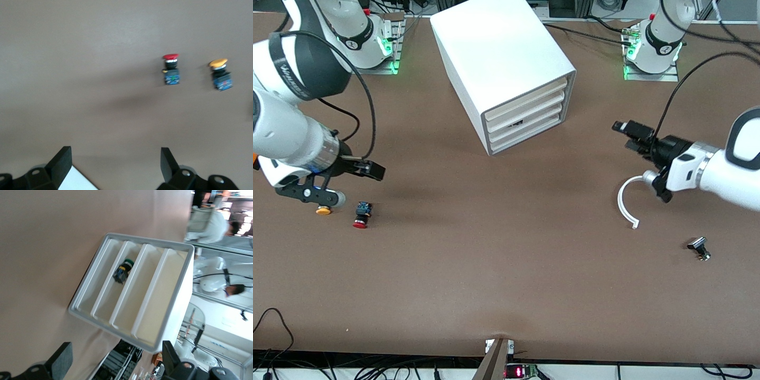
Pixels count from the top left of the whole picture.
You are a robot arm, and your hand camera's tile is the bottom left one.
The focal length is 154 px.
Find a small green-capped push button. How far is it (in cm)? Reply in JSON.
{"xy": [123, 271], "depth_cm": 46.4}
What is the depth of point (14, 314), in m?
0.348
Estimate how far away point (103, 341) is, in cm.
73.8
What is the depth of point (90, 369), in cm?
71.1
